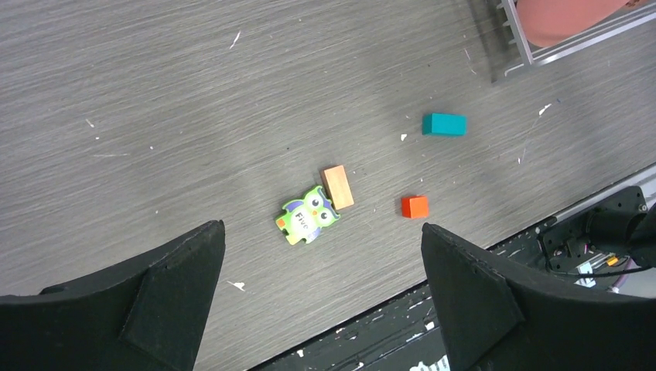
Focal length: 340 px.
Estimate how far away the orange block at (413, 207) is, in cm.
41.6
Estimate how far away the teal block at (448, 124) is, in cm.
43.5
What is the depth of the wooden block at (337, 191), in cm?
40.5
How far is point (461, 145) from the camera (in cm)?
46.3
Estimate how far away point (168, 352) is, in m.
0.097
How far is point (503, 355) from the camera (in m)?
0.081
